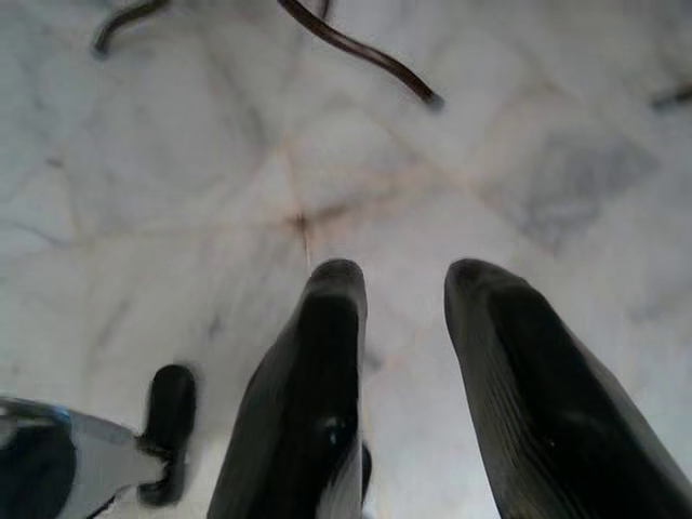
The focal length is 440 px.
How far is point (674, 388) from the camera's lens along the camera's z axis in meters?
0.621

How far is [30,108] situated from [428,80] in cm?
75.5

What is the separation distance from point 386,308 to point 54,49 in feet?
2.689

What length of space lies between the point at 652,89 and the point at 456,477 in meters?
0.757

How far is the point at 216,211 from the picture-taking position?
2.430ft

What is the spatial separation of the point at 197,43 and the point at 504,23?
58.7cm

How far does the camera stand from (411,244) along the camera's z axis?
69.3 centimetres

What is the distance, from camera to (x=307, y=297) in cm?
7.6

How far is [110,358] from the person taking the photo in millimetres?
682

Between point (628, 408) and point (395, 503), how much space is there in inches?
24.45

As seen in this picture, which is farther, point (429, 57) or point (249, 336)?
point (429, 57)

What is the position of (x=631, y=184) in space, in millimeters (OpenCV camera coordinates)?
(485, -127, 741)

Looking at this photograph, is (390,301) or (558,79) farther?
(558,79)

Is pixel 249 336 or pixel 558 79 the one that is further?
pixel 558 79

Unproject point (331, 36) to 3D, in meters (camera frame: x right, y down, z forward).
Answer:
(-0.025, -0.337, 0.658)

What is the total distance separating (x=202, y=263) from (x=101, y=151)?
315 mm

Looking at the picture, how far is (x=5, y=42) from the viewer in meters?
0.857

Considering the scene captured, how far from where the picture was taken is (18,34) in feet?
2.818

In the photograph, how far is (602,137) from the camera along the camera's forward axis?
771 millimetres

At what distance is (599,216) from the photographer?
2.342ft

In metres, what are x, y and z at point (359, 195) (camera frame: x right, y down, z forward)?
(0.020, -0.104, 0.720)
